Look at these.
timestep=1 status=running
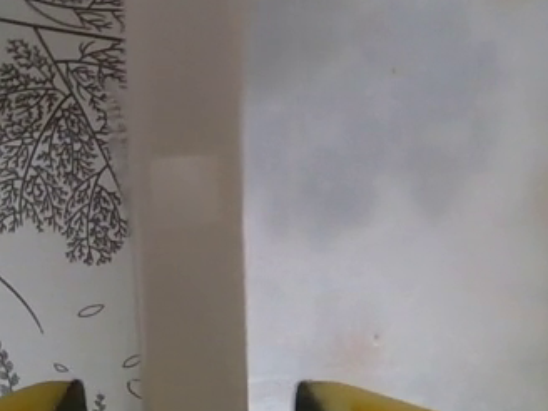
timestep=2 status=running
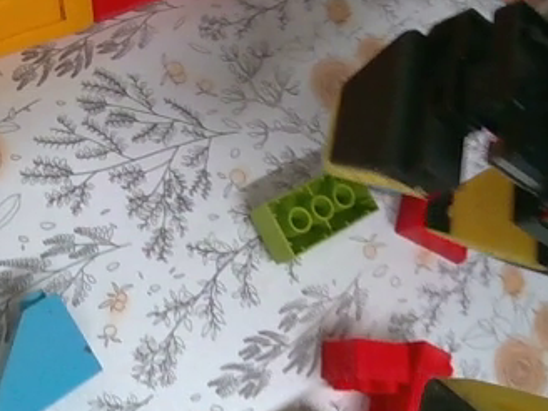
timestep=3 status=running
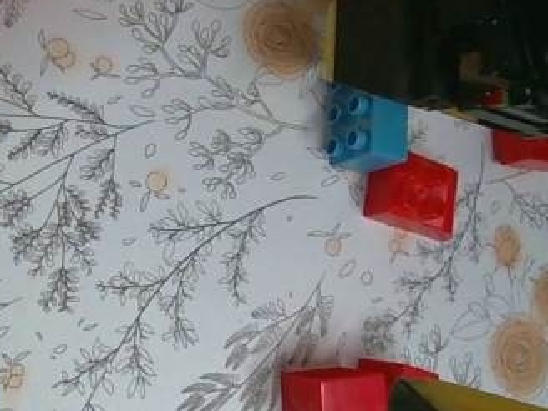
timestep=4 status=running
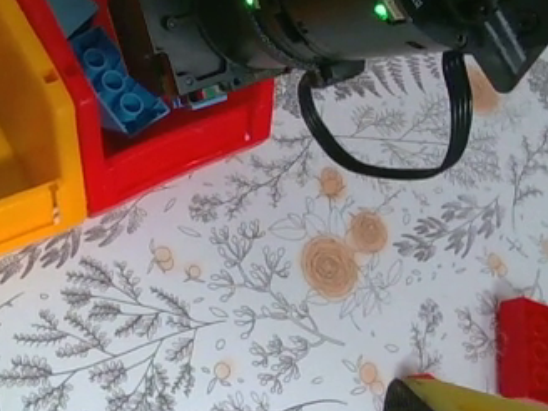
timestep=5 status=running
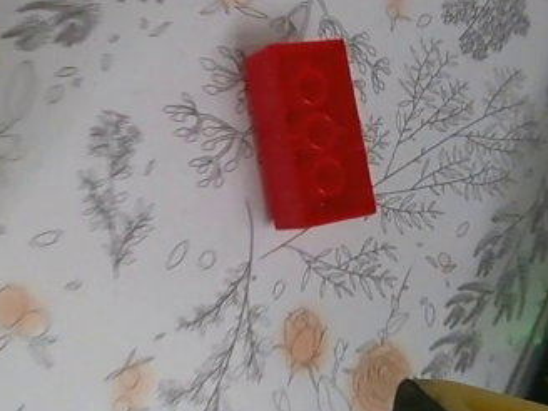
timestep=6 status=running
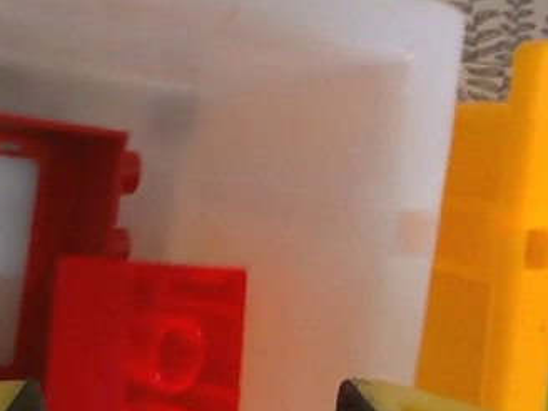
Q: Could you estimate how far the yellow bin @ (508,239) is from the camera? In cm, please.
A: The camera is separated from the yellow bin @ (508,239) by 11.4 cm.
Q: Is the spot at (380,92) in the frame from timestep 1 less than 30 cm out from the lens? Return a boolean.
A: True
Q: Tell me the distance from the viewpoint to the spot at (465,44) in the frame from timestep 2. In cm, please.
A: Measured from the camera, the spot at (465,44) in the frame from timestep 2 is 23.7 cm away.
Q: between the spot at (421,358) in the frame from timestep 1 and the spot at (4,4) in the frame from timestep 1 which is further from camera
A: Measured from the camera, the farther of the spot at (421,358) in the frame from timestep 1 and the spot at (4,4) in the frame from timestep 1 is the spot at (421,358) in the frame from timestep 1.
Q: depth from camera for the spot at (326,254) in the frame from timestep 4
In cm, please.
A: From the lens, the spot at (326,254) in the frame from timestep 4 is about 40.9 cm away.
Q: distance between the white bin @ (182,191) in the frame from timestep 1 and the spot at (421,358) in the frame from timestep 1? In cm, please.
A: The vector from the white bin @ (182,191) in the frame from timestep 1 to the spot at (421,358) in the frame from timestep 1 has a length of 7.3 cm.
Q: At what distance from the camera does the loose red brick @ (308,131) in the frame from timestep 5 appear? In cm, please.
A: Looking through the camera, the loose red brick @ (308,131) in the frame from timestep 5 is about 22.8 cm away.
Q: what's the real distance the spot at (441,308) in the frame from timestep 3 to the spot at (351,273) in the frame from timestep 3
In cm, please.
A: From the spot at (441,308) in the frame from timestep 3 to the spot at (351,273) in the frame from timestep 3 it is 5.4 cm.
